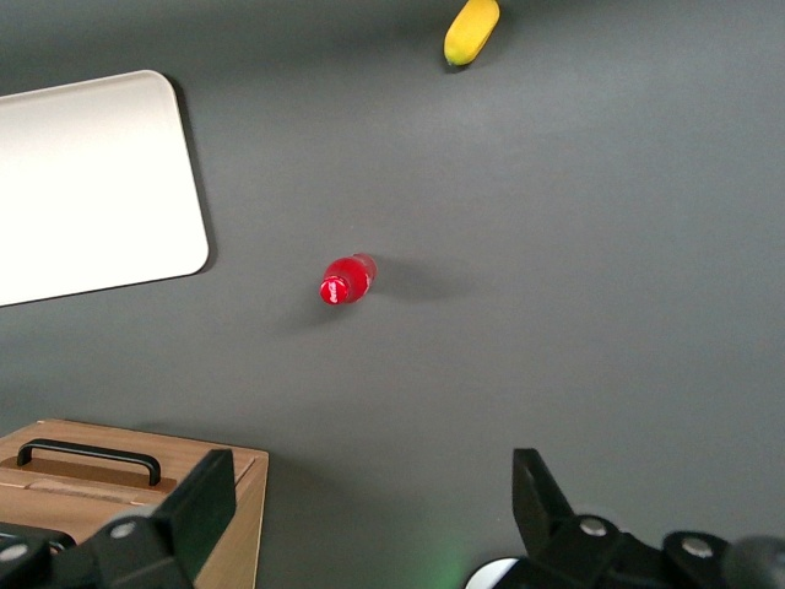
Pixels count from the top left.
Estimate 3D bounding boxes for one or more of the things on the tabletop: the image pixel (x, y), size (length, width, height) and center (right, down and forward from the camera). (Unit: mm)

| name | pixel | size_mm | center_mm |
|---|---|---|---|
| red bottle | [346, 280] | [48, 42, 163] | [-47, -22, 555] |

